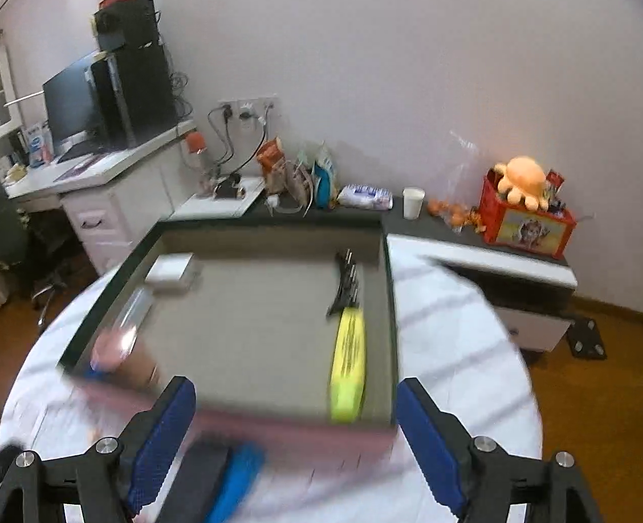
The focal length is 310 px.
The spot at x=300, y=396 or the pink box seen at x=299, y=431, which one's closer?
The pink box seen at x=299, y=431
The spot at x=526, y=440 or the spot at x=490, y=141, which one's closer?
The spot at x=526, y=440
The spot at x=546, y=358 or the spot at x=396, y=464, which one's closer?
The spot at x=396, y=464
